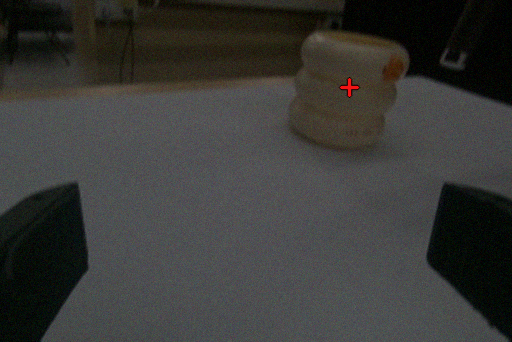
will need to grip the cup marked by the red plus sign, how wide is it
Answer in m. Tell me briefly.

About 0.097 m, judging by the image.

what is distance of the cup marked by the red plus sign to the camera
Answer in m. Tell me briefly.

It's about 0.323 m away.

